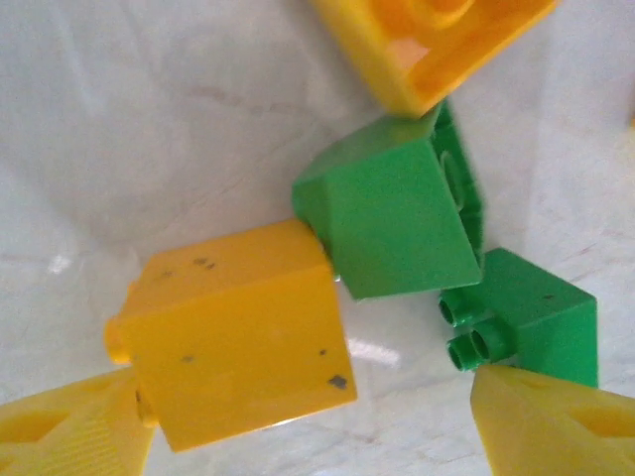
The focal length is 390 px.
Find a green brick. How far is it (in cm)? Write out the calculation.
Pixel: (392, 208)
Opposite edges: (313, 230), (452, 194)
Size in pixels = √((452 - 313)² + (230 - 194)²) = 144 px
Actual size ≈ 2.8 cm
Distance = focal length × actual size / size in pixels = 390 × 2.8 / 144 = 7.6 cm
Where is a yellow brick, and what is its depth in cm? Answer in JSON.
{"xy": [238, 332], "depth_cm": 7.0}
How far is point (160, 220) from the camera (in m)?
0.091
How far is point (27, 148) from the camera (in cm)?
8.1
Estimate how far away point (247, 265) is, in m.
0.076
